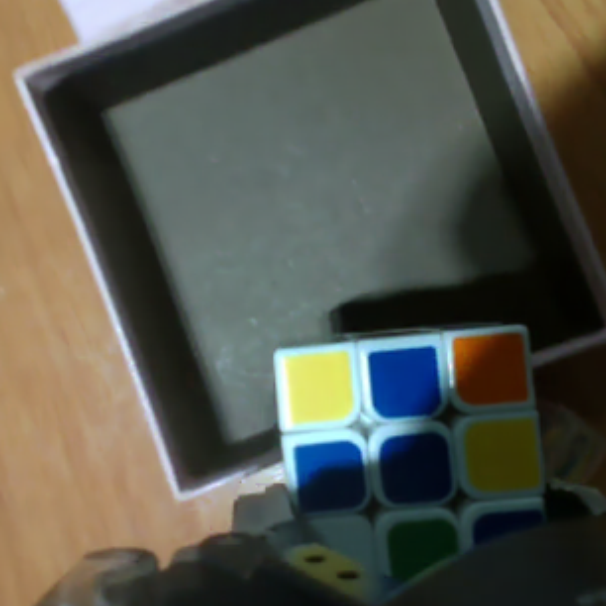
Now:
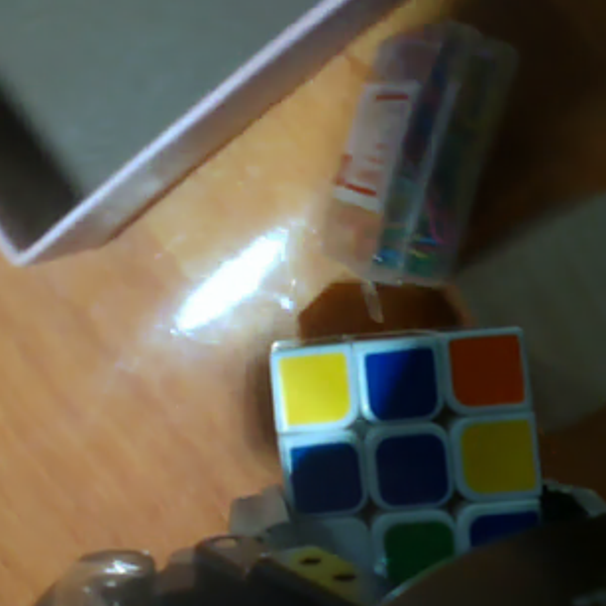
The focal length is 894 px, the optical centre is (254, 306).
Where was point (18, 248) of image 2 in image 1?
[185, 490]
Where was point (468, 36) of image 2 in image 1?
[576, 425]
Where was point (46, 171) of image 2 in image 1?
[200, 388]
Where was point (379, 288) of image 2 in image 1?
hidden
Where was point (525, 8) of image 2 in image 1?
out of view
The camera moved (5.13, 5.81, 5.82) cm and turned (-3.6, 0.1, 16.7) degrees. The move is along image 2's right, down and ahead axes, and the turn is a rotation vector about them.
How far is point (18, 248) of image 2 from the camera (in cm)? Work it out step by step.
Match in image 1: (185, 490)
Lens distortion: small
With the camera's turn undone = (185, 490) rotated by (3.6, -0.1, -16.7) degrees = (231, 445)
Disparity in x = 231 - 18 = 213 px
Pixels from centre = 231 - 254 = -23 px
Depth = (focal length * move right - pixels from centre * move ahead) / disparity = (894 * 5.13 - (-23) * 5.82) / 213 = (4586.22 - (-133.86)) / 213 = 4720.08 / 213 = 22.2 cm
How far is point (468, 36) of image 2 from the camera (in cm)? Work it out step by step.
Match in image 1: (576, 425)
Lens distortion: small
With the camera's turn undone = (576, 425) rotated by (3.6, -0.1, -16.7) degrees = (586, 272)
Disparity in y = 272 - 36 = 236 px
Pixels from centre = 272 - 306 = -34 px
Depth = (focal length * move down - pixels from centre * move ahead) / disparity = (894 * 5.81 - (-34) * 5.82) / 236 = (5194.14 - (-197.88)) / 236 = 5392.02 / 236 = 22.8 cm
